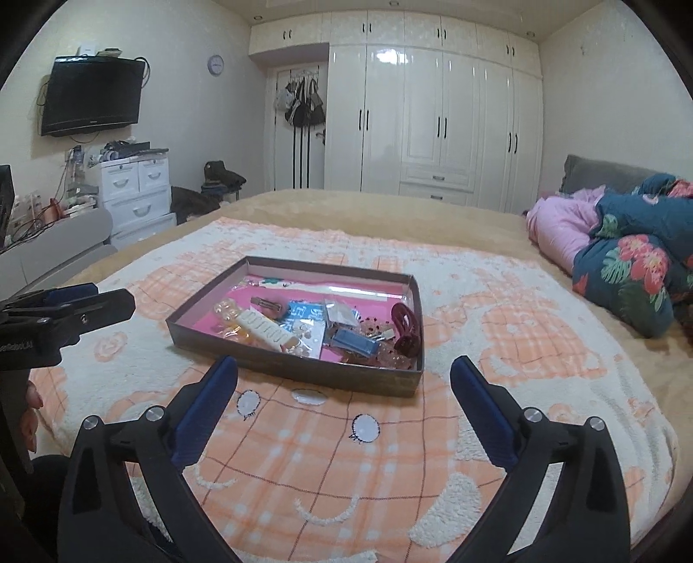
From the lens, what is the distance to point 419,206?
4.383 ft

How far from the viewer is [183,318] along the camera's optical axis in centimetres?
30.5

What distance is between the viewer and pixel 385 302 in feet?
1.364

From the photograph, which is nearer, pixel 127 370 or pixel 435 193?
pixel 127 370

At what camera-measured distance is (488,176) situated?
229.1cm

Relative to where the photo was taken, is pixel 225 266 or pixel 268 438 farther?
pixel 225 266

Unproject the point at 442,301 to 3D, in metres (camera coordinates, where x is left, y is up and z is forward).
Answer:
(-0.160, -0.027, 0.413)

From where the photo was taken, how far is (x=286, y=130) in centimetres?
298.4

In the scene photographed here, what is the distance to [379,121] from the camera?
2.304 meters

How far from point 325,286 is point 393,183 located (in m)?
2.417

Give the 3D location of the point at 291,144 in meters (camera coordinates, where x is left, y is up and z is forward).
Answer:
(0.674, 1.810, 3.057)

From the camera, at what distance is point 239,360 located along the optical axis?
10.42 inches

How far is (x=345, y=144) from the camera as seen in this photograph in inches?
97.62

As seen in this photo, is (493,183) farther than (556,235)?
Yes

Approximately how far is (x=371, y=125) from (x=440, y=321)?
101.83 inches

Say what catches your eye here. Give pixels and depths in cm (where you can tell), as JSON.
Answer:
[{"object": "shallow brown box", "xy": [277, 366], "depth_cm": 25.5}, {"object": "dark red clip", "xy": [406, 324]}, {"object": "small blue box", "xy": [355, 342], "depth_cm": 25.7}]

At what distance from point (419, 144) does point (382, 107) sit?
545 millimetres

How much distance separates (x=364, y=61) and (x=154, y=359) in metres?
3.013
